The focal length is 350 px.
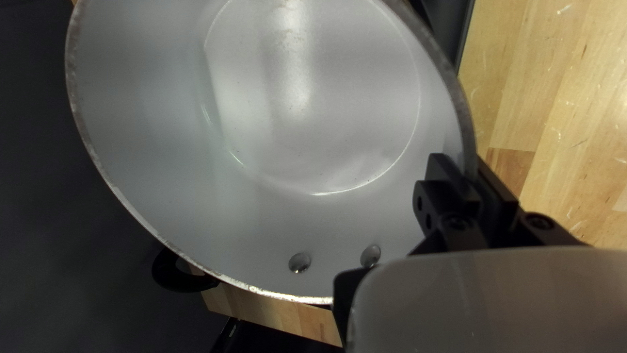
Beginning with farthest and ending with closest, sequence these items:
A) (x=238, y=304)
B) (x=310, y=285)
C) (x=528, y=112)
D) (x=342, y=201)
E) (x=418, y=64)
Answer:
(x=238, y=304) → (x=528, y=112) → (x=342, y=201) → (x=310, y=285) → (x=418, y=64)

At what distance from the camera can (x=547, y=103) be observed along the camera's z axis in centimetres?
26.2

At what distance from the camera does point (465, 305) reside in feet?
0.220

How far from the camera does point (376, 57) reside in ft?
0.566

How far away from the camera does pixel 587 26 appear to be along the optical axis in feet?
0.746

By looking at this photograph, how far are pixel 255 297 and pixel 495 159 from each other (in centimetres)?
42.7

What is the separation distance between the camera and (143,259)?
585mm

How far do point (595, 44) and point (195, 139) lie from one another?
27.1 cm

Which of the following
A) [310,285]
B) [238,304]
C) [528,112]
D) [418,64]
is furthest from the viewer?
[238,304]

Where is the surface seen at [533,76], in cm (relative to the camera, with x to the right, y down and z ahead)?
(16.1, -7.6, 25.4)

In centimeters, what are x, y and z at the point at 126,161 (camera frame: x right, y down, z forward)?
(-10.2, -1.0, 19.0)

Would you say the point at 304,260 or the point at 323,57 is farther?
the point at 304,260

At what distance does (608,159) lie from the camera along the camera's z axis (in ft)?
0.895

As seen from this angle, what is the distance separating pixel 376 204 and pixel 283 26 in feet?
0.364

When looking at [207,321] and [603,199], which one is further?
[207,321]

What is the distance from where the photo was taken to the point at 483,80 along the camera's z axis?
0.267 metres

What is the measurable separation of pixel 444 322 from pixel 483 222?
6.6 cm

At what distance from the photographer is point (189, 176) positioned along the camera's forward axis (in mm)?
217

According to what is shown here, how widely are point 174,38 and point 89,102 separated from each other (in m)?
0.055

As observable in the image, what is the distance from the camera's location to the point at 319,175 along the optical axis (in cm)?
22.4

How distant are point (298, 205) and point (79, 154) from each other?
0.371 metres

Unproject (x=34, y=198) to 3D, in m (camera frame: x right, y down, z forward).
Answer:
(-0.327, 0.021, 0.408)

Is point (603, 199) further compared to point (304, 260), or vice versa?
point (603, 199)
